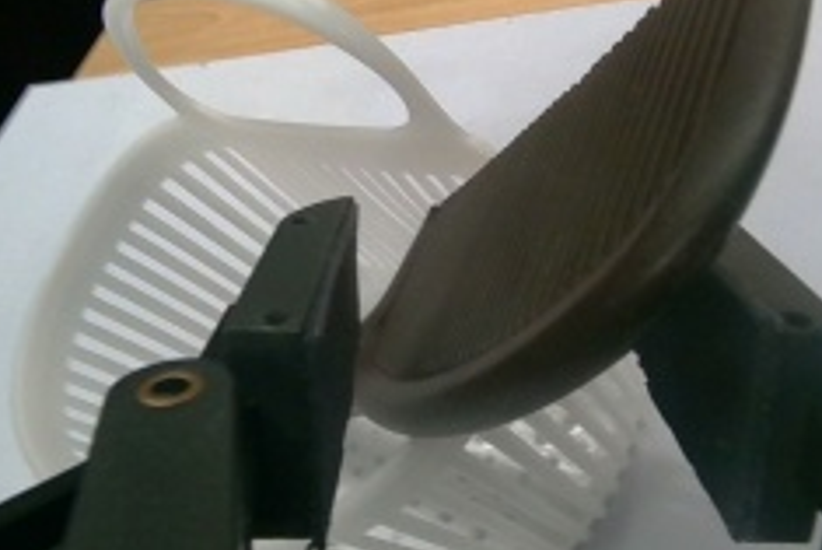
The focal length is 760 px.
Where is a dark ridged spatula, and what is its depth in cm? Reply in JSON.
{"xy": [599, 187], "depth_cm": 6.5}
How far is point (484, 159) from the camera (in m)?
0.141
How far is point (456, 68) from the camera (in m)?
0.308
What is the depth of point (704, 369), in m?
0.083
